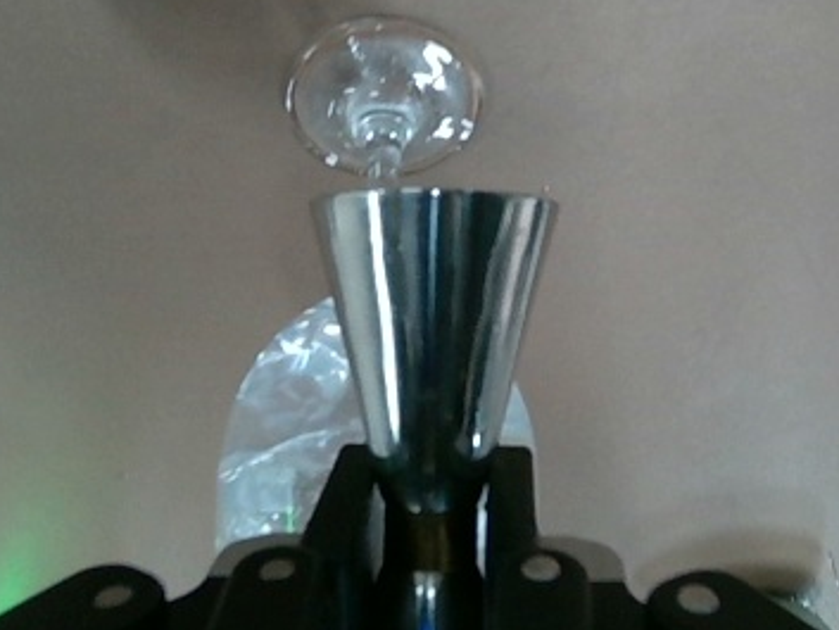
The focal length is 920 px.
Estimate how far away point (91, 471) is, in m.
0.488
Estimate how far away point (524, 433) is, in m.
0.456
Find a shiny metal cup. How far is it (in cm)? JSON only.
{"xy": [431, 267], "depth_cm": 14.0}
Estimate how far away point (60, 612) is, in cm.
10.8
